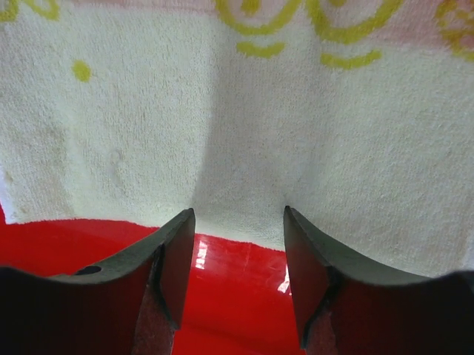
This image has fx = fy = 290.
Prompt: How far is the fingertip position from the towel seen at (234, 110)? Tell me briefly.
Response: roughly 5.3 cm

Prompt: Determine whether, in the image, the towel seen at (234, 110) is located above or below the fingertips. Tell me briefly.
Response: In the image, the towel seen at (234, 110) is above the fingertips.

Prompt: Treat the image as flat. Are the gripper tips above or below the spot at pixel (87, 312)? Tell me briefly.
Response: In the image, the gripper tips are above the spot at pixel (87, 312).

